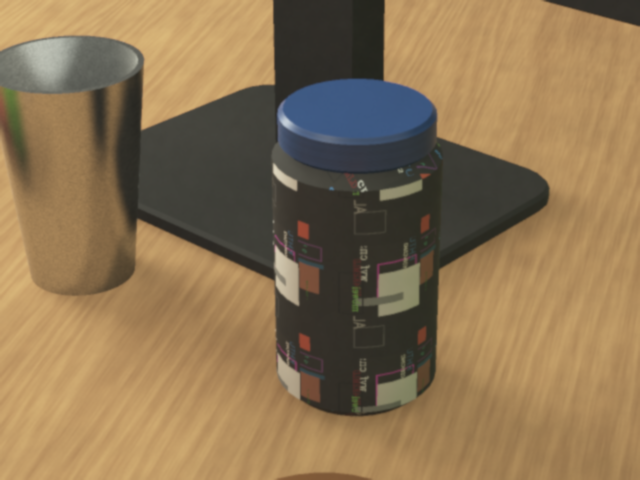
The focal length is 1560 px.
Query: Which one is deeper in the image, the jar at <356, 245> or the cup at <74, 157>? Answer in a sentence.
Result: My answer is the cup.
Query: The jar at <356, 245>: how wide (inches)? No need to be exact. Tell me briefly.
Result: Best guess: 3 inches.
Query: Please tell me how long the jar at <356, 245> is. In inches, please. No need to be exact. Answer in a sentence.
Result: It comes to about 5 inches.
